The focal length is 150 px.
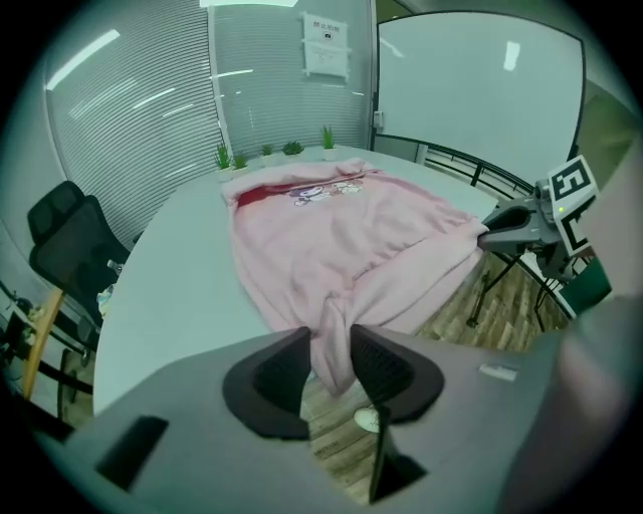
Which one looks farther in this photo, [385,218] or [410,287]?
[385,218]

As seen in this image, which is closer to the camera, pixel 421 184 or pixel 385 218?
pixel 385 218

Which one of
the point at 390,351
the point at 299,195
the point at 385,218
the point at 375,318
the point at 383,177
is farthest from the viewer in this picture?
the point at 383,177

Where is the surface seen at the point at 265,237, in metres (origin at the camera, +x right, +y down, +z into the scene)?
(-0.079, -0.023, 0.191)

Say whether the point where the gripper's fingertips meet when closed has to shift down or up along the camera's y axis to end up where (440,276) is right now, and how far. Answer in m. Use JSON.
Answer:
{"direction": "up", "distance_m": 0.030}

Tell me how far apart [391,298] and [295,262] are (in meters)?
0.097

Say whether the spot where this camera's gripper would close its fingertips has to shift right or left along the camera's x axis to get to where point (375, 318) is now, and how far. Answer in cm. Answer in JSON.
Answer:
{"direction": "right", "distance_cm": 3.3}

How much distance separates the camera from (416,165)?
20.65 inches

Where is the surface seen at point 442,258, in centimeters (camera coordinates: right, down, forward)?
(12.6, 0.4, 14.1)

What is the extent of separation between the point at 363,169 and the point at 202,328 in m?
0.449

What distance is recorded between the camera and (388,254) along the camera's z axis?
0.150 meters

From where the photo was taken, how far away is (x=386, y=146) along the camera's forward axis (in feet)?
4.263

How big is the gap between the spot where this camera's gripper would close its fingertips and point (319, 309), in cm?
1.7

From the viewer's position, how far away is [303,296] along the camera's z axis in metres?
0.120

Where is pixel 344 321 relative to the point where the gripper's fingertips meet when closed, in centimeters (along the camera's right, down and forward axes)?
(0.7, 0.1, 0.5)

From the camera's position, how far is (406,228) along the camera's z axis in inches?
7.43

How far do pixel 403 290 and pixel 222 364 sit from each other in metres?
0.136

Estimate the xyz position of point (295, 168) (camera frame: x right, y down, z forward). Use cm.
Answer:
(-7.0, -20.0, 32.0)

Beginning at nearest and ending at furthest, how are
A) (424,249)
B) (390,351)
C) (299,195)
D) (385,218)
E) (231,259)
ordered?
1. (390,351)
2. (424,249)
3. (231,259)
4. (385,218)
5. (299,195)

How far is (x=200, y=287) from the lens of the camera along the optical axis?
14.6 centimetres

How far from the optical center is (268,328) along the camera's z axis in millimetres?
116

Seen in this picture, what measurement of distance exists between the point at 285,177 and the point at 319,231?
187 mm

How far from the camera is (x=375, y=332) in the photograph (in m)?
0.092

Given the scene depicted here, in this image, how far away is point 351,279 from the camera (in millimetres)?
127

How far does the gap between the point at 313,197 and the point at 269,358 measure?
276mm

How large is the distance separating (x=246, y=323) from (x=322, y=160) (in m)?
0.611
